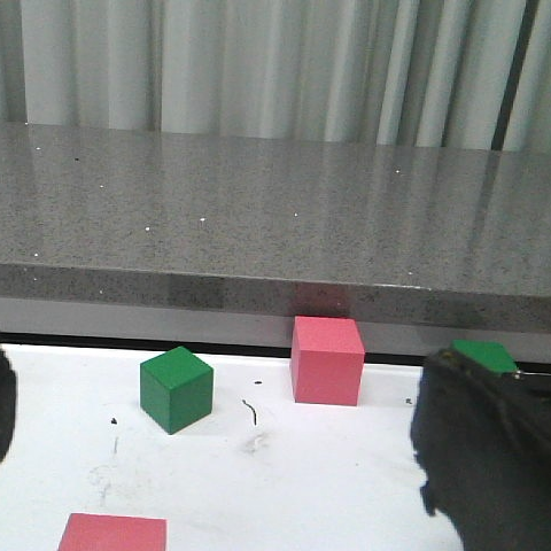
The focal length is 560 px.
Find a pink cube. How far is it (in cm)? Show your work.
Location: (327, 350)
Endpoints: (324, 403), (330, 319)
Size in pixels = √((330 − 324)² + (403 − 319)²) = 84 px
Physical size ≈ 8.0 cm
Depth = focal length × physical size ÷ size in pixels = 560 × 8.0 ÷ 84 = 53.3 cm
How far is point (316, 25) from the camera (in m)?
1.088
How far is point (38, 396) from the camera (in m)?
0.527
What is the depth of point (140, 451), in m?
0.469
